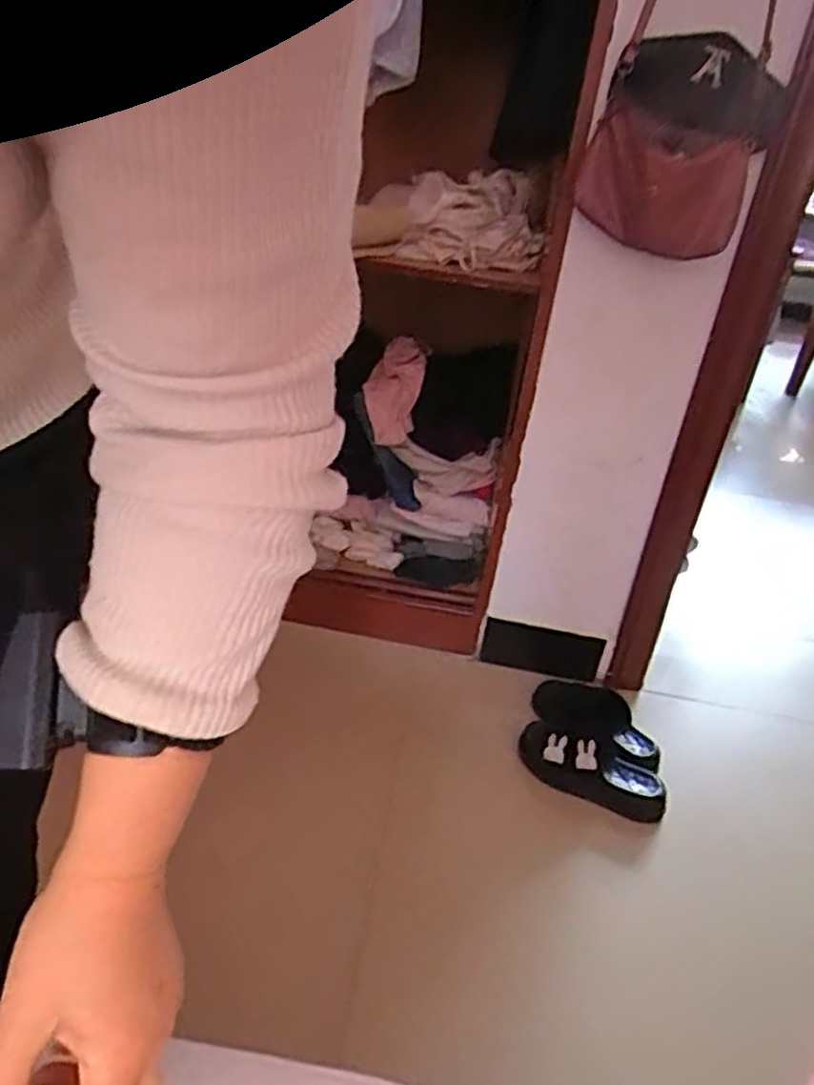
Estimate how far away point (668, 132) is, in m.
0.97
